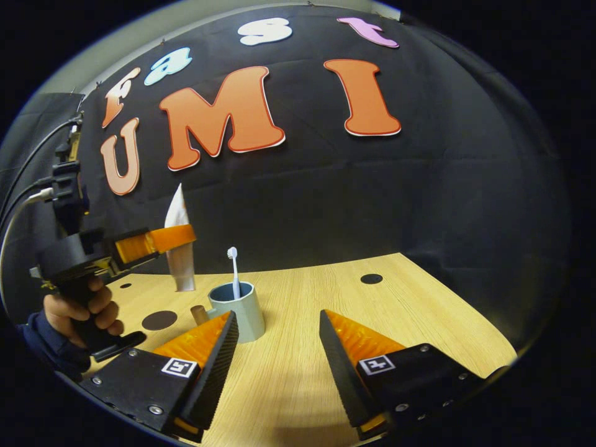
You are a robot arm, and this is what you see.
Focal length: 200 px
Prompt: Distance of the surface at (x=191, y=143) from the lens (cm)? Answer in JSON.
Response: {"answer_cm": 48.4}

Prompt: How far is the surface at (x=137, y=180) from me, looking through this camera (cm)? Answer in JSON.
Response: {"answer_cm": 52.9}

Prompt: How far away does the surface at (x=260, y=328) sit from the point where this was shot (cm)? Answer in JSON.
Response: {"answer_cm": 27.6}

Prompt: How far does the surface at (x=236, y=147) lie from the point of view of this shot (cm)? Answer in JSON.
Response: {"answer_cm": 48.3}

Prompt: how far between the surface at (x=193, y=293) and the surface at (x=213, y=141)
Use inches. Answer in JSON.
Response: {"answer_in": 19.1}

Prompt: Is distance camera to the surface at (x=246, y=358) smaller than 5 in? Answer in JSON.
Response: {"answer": false}

